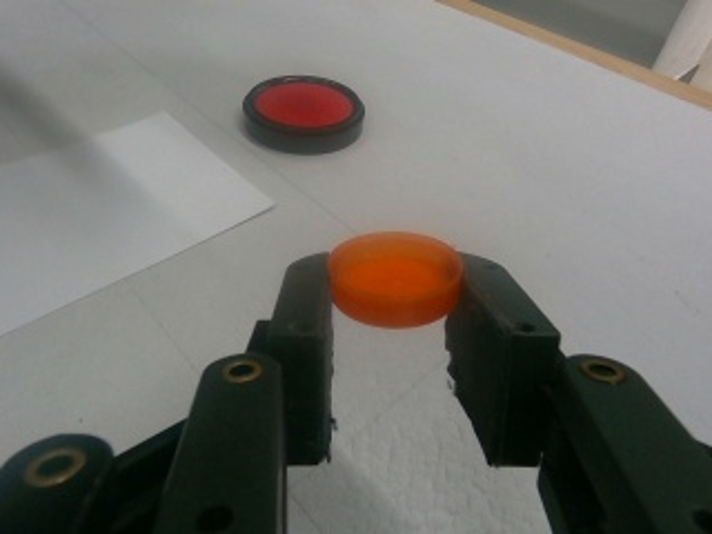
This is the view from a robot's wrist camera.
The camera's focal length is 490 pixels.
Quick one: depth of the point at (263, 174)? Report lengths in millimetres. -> approximately 243 millimetres
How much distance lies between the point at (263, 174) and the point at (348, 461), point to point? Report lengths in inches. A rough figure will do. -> approximately 6 inches
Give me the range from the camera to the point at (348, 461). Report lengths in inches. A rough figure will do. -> approximately 6 inches
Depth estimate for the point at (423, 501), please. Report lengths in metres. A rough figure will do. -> approximately 0.14 metres
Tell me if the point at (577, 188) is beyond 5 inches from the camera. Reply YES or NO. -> YES
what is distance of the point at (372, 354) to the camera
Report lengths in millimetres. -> approximately 174 millimetres
